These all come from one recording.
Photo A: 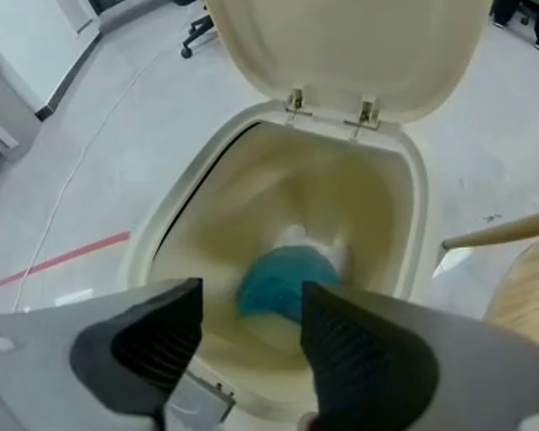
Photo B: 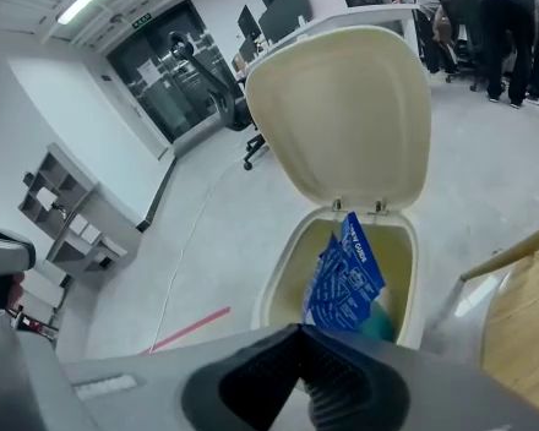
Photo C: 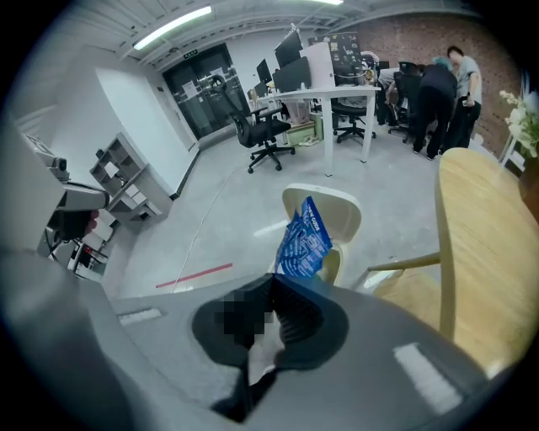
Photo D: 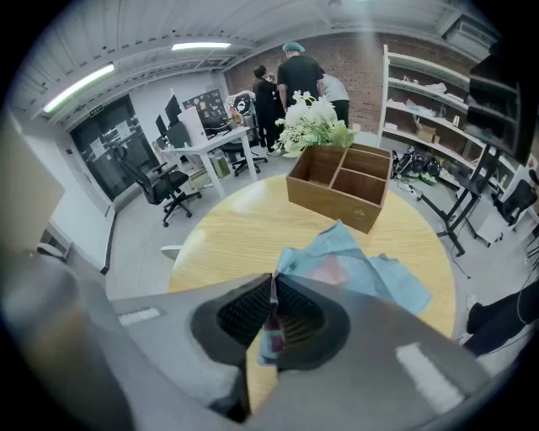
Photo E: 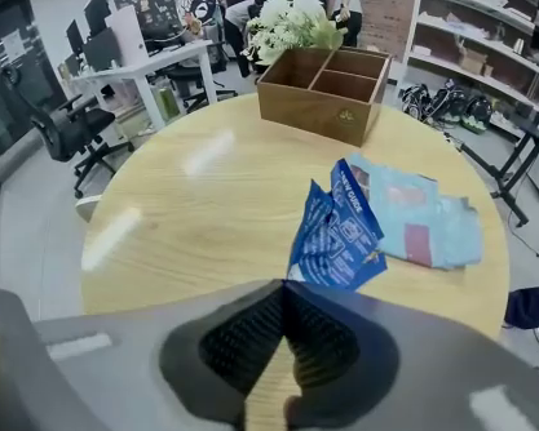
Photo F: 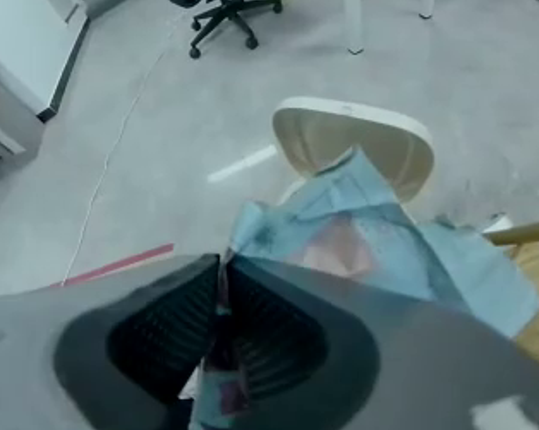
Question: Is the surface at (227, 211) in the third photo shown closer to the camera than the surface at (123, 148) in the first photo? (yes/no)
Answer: no

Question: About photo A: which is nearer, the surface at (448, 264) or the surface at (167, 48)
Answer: the surface at (448, 264)

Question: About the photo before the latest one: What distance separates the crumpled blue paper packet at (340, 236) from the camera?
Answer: roughly 122 mm

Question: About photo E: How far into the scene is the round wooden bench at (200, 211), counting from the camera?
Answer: roughly 226 mm

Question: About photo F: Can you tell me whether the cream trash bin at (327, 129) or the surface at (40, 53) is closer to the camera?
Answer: the cream trash bin at (327, 129)

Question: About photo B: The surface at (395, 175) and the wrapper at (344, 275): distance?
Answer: roughly 149 mm

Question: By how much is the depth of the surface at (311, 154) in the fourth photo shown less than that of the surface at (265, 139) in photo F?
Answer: 697 mm

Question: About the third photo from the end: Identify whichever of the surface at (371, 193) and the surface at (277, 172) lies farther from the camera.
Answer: the surface at (277, 172)

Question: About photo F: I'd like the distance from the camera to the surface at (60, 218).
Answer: roughly 1102 mm

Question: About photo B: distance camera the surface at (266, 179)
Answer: roughly 1304 mm

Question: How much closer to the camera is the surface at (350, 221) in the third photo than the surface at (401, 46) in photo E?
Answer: 1523 mm

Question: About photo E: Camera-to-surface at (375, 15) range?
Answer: roughly 1614 mm

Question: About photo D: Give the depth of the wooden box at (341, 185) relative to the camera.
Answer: roughly 242 mm

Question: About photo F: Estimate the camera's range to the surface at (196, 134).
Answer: roughly 1086 mm

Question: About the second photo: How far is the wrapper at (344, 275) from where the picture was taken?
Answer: roughly 112 mm

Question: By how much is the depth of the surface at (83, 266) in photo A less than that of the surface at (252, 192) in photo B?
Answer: 643 mm

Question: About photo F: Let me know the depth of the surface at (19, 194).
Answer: roughly 1267 mm

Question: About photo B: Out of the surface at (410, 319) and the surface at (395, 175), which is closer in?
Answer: the surface at (410, 319)

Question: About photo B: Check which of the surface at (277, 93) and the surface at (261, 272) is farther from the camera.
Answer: the surface at (261, 272)

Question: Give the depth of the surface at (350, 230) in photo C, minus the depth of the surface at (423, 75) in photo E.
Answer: -1536 mm

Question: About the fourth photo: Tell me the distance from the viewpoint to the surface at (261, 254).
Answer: roughly 228 mm

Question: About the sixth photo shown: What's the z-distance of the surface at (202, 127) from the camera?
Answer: roughly 1094 mm

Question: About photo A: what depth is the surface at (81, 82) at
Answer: roughly 1395 mm

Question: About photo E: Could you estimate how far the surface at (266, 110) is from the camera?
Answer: roughly 315 mm

